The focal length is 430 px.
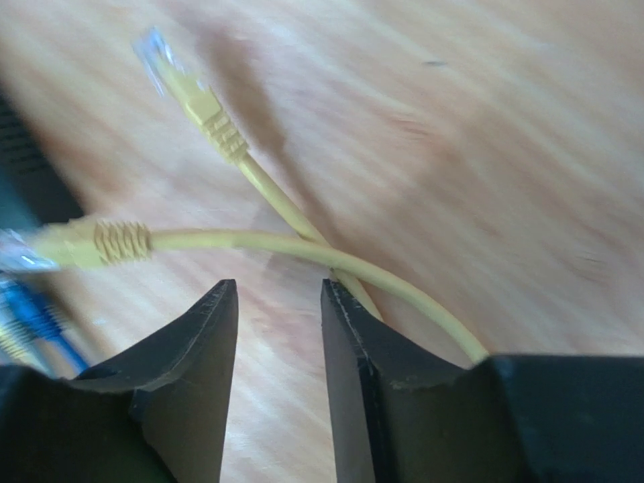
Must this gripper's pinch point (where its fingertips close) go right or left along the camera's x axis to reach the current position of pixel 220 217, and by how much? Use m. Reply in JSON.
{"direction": "left", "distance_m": 0.023}

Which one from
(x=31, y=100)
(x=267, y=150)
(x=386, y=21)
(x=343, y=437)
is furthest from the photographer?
(x=31, y=100)

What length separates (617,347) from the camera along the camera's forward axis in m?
0.14

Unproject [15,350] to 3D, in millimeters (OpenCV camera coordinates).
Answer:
(-156, 56, 204)

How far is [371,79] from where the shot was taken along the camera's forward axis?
12.8 centimetres

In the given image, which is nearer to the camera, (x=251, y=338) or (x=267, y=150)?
(x=267, y=150)

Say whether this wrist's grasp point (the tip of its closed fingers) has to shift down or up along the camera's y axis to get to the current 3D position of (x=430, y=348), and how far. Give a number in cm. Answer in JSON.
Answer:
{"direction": "down", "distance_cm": 2.1}

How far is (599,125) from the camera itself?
0.386 ft

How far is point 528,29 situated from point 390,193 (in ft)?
0.18

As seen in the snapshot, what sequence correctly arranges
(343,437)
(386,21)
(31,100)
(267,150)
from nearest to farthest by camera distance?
(343,437) < (386,21) < (267,150) < (31,100)

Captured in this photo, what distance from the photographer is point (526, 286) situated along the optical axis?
13.8 centimetres

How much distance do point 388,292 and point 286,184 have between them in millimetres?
51

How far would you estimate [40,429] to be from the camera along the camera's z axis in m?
0.04

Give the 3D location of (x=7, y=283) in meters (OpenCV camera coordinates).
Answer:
(-0.144, 0.019, 0.184)

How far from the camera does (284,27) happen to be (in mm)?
129

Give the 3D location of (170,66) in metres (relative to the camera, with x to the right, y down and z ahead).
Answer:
(-0.050, -0.058, 0.138)

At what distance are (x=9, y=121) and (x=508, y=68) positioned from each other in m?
0.18

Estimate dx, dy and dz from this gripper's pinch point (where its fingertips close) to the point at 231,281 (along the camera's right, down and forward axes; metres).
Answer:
(-0.017, -0.003, 0.002)

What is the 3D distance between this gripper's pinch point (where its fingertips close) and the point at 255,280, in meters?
0.02

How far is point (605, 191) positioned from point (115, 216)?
171 mm

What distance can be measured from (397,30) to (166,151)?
0.295 feet

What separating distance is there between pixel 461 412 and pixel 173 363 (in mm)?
53

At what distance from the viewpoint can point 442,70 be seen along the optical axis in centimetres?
12.2

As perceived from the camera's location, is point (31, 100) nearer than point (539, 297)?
No

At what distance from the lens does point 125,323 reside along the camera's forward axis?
19.6 centimetres

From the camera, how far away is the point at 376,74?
0.417 feet
